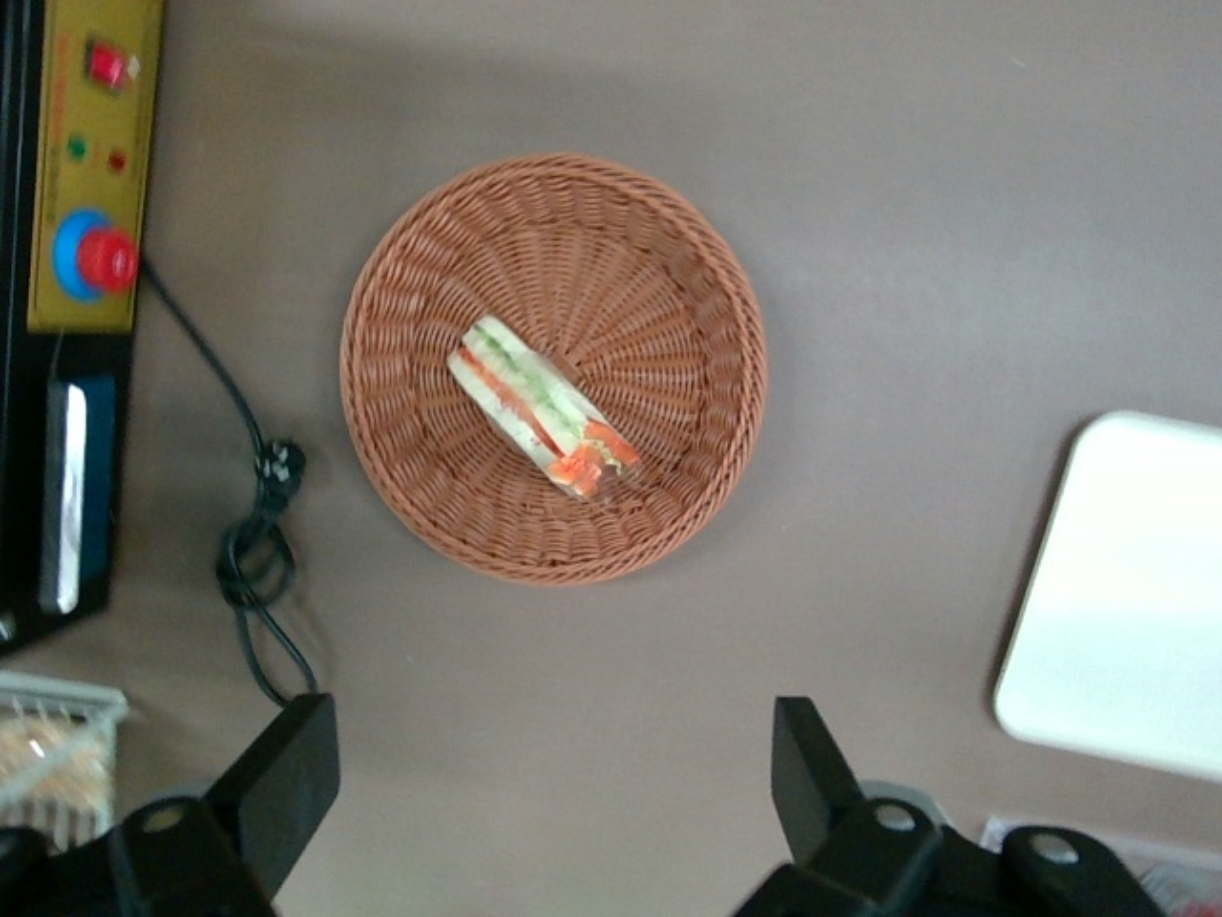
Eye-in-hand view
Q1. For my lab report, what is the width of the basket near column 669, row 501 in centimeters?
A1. The basket near column 669, row 501: about 29.2 cm.

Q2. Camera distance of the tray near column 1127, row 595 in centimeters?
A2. It's roughly 57.2 cm from the lens.

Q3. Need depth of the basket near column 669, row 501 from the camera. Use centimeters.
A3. 54.4 cm.

